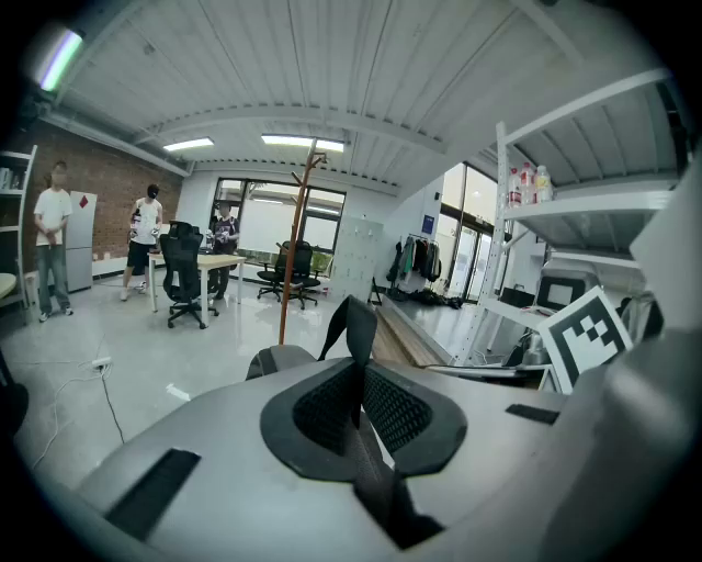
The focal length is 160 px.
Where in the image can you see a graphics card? This image doesn't seem to have a graphics card in it.
Compute the depth of the thin pole at column 290, row 263 in camera coordinates. Approximately 0.90 metres.
